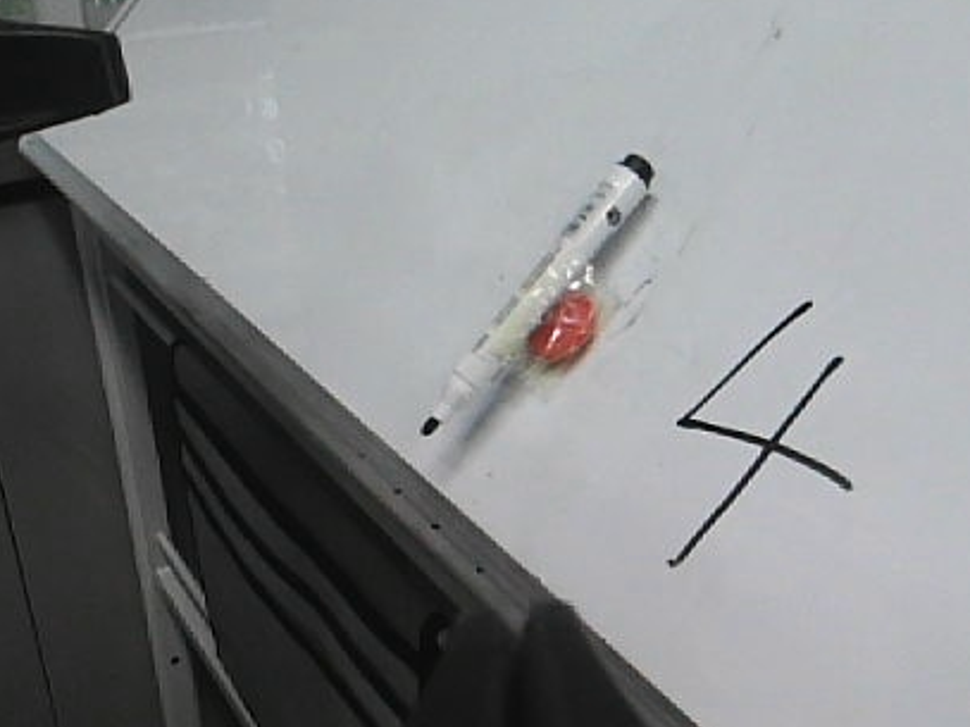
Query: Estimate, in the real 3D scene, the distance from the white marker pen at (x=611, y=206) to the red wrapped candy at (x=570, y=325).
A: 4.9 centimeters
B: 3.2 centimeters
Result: A: 4.9 centimeters
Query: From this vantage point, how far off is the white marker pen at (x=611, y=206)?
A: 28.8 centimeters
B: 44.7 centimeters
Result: B: 44.7 centimeters
